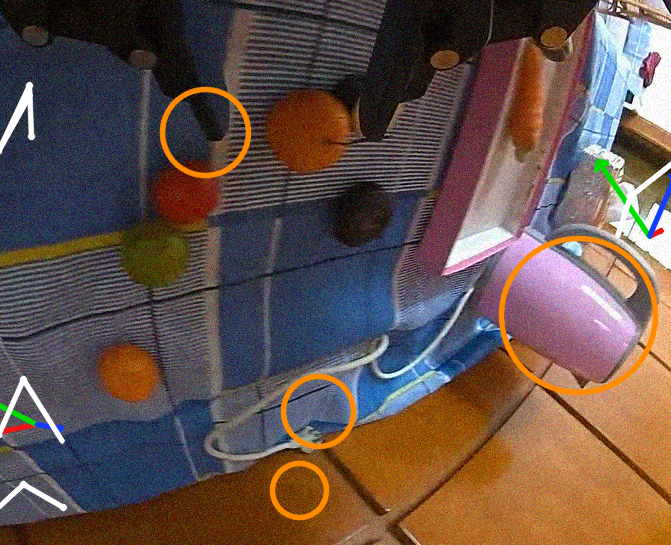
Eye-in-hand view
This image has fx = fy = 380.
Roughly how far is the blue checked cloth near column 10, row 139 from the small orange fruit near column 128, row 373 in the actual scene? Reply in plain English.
Straight-line distance, the blue checked cloth near column 10, row 139 to the small orange fruit near column 128, row 373: 13.6 cm.
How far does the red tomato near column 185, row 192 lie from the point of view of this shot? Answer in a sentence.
From where the picture was taken, the red tomato near column 185, row 192 is about 14.5 cm away.
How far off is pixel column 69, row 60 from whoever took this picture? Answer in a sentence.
Pixel column 69, row 60 has a depth from the camera of 9.4 cm.
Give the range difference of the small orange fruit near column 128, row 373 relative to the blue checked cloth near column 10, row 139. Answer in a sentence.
Relative to the camera, the small orange fruit near column 128, row 373 is deeper than the blue checked cloth near column 10, row 139 by 8.5 cm.
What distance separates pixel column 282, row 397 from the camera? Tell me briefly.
The depth of pixel column 282, row 397 is 32.0 cm.
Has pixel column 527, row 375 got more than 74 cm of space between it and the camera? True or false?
false
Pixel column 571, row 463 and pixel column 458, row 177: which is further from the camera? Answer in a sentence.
Checking pixel column 571, row 463 against pixel column 458, row 177, the farther from the camera turns out to be pixel column 571, row 463.
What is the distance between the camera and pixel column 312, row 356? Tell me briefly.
The depth of pixel column 312, row 356 is 30.6 cm.
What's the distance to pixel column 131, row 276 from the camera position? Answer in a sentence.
The z-distance from the camera to pixel column 131, row 276 is 14.9 cm.
